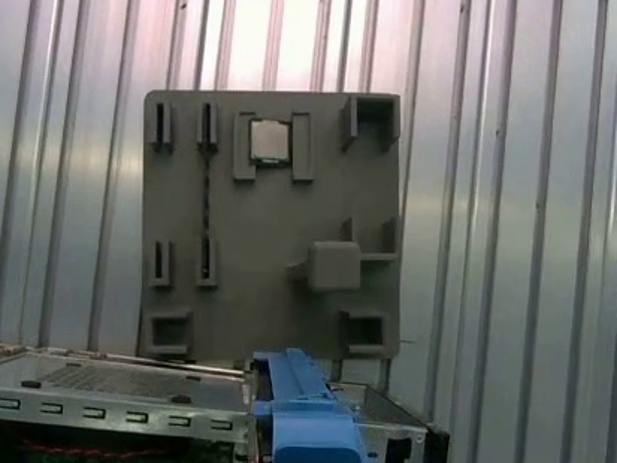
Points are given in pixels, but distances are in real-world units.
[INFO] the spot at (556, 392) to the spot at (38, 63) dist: 50.8 centimeters
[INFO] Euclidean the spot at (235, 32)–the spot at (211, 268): 20.1 centimeters
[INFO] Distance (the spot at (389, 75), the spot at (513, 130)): 11.5 centimeters
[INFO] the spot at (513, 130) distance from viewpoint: 51.9 centimeters
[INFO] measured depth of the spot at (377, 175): 49.3 centimeters
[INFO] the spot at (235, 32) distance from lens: 50.1 centimeters
